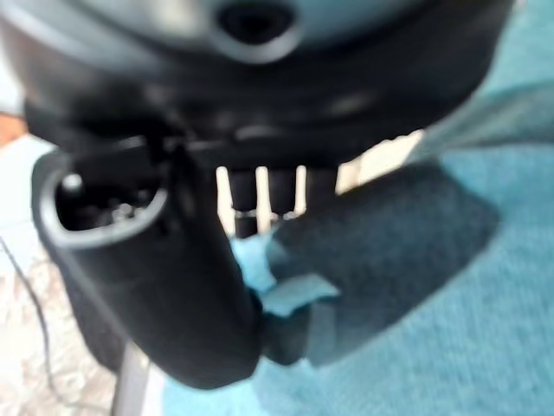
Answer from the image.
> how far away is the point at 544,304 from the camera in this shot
0.071 metres
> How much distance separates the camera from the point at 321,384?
0.095 metres
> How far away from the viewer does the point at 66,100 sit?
0.049 metres
